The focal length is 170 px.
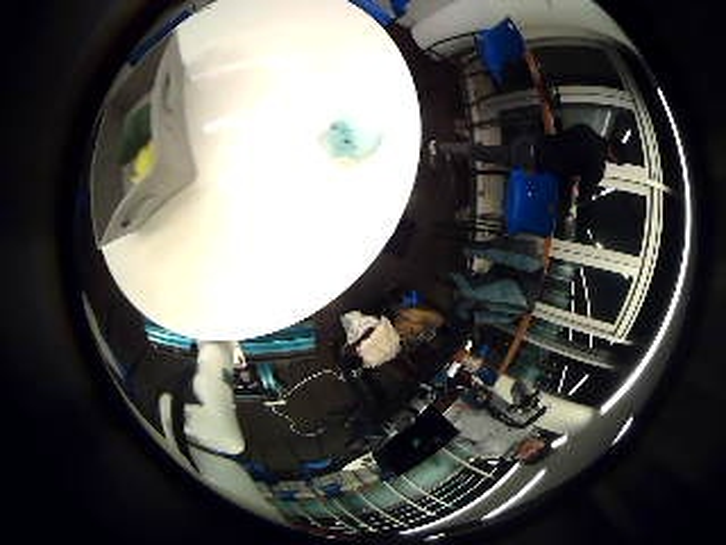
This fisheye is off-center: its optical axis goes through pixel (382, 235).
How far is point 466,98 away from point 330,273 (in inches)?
103.00

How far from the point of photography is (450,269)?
1.96m

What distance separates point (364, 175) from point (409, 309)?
99.8 centimetres

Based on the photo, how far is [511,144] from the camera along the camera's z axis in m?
0.94

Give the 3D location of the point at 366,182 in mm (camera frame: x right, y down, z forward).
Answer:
(-45, -125, 413)

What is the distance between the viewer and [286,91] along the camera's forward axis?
0.26 meters

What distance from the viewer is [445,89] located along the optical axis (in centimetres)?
153.4

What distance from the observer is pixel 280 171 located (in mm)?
300

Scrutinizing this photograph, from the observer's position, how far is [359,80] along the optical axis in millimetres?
339

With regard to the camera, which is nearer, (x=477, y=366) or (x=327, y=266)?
(x=327, y=266)

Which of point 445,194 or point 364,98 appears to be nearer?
point 364,98

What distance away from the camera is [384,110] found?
0.40 meters

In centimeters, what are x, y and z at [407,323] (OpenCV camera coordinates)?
(15.8, 62.3, 105.4)

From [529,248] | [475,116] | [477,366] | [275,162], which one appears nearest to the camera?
[275,162]

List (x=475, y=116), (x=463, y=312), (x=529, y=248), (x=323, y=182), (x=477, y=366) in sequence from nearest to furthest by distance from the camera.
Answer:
(x=323, y=182), (x=477, y=366), (x=529, y=248), (x=463, y=312), (x=475, y=116)

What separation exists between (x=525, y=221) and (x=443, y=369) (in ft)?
3.63

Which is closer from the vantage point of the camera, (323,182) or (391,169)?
(323,182)

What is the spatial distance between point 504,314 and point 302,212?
1505 millimetres

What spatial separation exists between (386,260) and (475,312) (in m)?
0.86

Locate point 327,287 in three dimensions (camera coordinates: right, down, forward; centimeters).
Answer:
(-14.1, 13.8, 39.7)

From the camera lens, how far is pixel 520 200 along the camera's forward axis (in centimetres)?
96.3

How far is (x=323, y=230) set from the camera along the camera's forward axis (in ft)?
1.22

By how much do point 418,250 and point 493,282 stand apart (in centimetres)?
71.7
